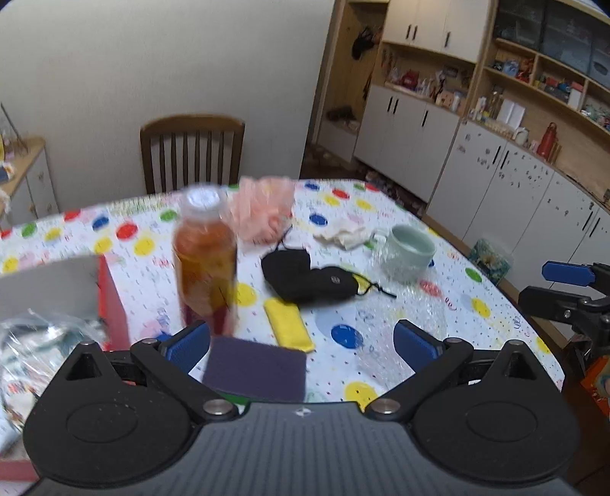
Input: Based on this photo, what's the distance between the spot at pixel (506, 85) and the spot at pixel (118, 288) (centimetres)? A rough figure will do.
Output: around 255 cm
Input: How much farther into the scene does the spot at pixel (145, 108) lie than the spot at pixel (118, 288) (centimetres)? A rough figure will do.
Output: around 55 cm
Input: Estimate how far from the lens the spot at pixel (488, 329) is. In centimetres, please. A rough figure will do.
Output: around 41 cm
Input: Which is nearer to us in this shot, the spot at pixel (260, 161) or the spot at pixel (354, 33)?
Output: the spot at pixel (260, 161)
Input: What is the distance between the camera and the spot at pixel (506, 85) (centimetres)? A rough figure will do.
Output: around 149 cm
Input: Give me the depth of the spot at pixel (392, 127). In centimetres, please. A rough figure will do.
Output: around 224 cm
